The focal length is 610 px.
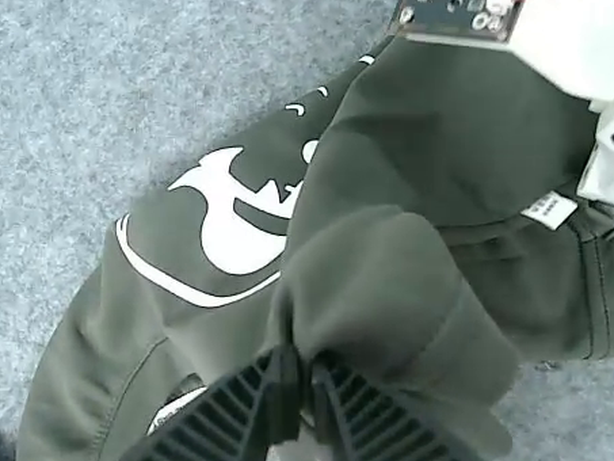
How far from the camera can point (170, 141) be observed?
0.839 ft

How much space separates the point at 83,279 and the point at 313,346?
0.546ft

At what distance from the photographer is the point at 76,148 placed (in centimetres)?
26.0

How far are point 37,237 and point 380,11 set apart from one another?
0.554 feet

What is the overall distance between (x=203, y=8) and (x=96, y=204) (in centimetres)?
9.0

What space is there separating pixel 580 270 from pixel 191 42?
17.0 cm

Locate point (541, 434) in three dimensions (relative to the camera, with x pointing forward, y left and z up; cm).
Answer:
(25.7, -10.0, -8.7)

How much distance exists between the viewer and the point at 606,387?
0.823 feet

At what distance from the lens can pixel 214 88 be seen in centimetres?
25.1

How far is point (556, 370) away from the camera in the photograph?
0.25 metres

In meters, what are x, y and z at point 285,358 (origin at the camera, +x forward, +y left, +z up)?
(0.125, 0.004, -0.026)

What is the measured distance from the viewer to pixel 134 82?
25.4 cm

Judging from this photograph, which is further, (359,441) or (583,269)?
(583,269)

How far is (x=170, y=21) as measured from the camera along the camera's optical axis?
0.819 ft

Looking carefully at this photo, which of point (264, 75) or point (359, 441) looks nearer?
point (359, 441)

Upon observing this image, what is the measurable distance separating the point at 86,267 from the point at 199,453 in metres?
0.19

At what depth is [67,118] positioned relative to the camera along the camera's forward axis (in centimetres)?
25.9

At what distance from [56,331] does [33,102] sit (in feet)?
0.31

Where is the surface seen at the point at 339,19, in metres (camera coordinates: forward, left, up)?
(0.242, -0.013, 0.081)

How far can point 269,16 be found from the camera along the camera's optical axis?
0.804 ft

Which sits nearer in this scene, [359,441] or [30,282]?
[359,441]
